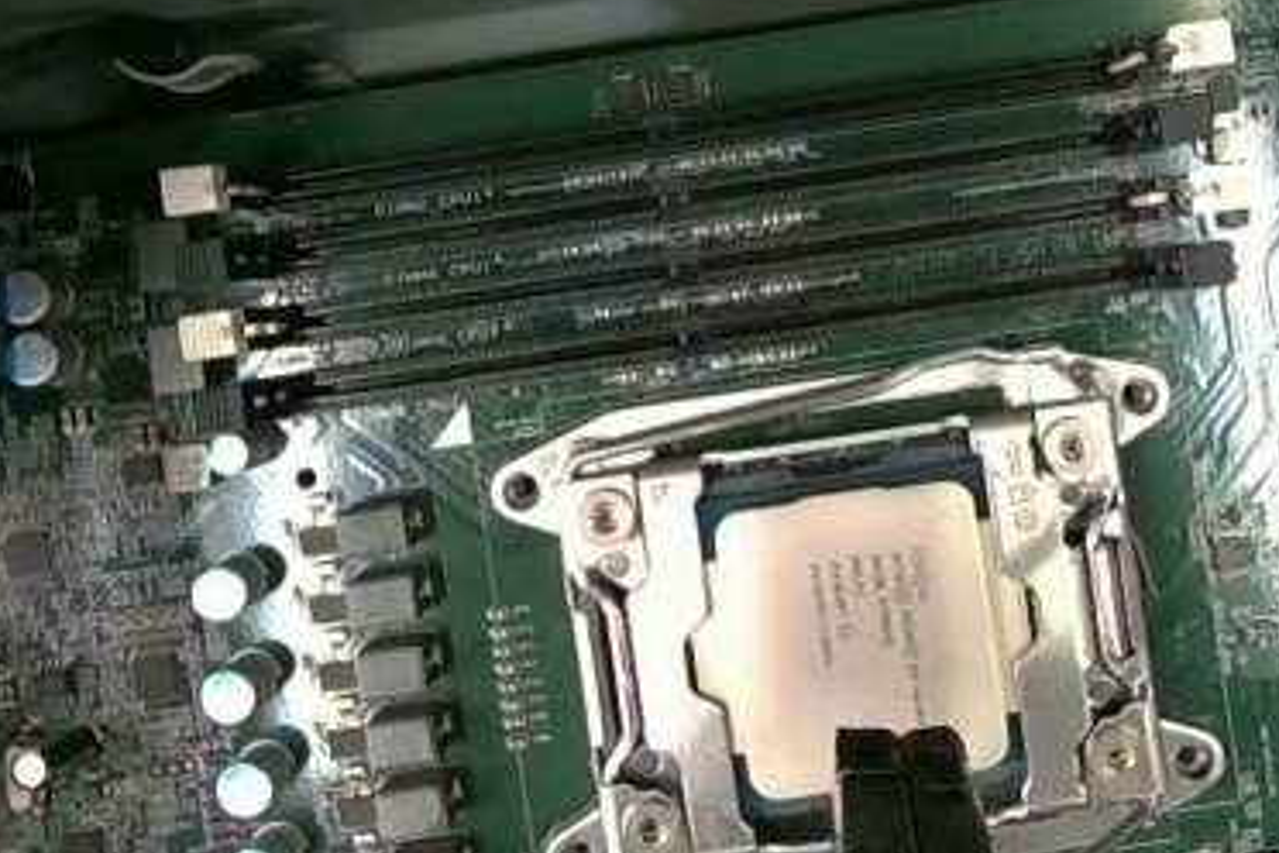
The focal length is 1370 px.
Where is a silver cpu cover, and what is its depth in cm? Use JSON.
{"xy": [789, 572], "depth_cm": 19.8}
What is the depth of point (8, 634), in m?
0.20
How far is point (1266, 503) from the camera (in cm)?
20.7
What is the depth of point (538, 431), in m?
0.20
